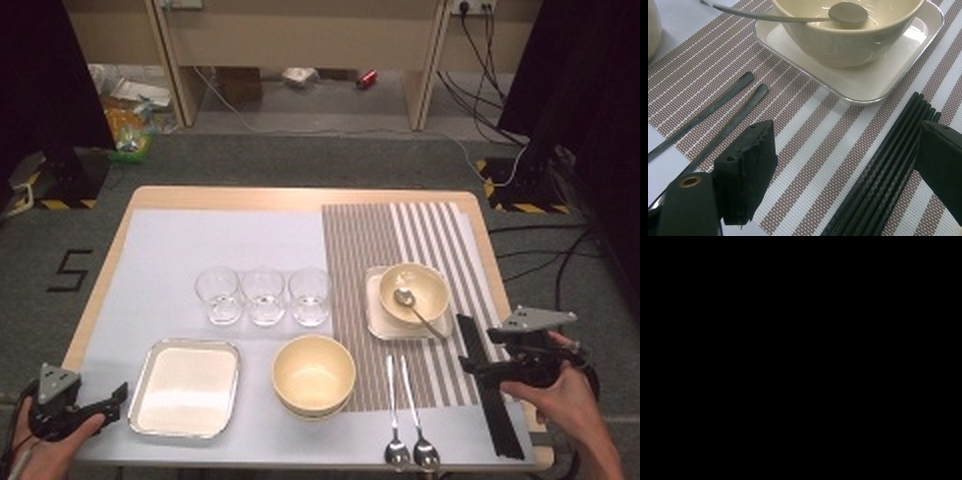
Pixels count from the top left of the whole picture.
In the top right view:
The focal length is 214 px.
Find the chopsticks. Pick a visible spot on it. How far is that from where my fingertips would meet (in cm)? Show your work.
Where the fingertips would meet: at (843, 130), depth: about 11.2 cm
Chopsticks: at (885, 170), depth: about 16.3 cm
Ahead = object depth - fingertip depth = 16.3 - 11.2 = 5.1 cm
Right of the fingertips: about 3.7 cm
Down from the fingertips: about 3.4 cm
Distance = sqrt(ahead^2 + right^2 + down^2) = sqrt(5.1^2 + 3.7^2 + 3.4^2) = 7.2 cm
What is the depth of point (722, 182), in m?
0.07
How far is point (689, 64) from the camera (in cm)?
21.2
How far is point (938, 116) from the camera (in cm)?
18.4
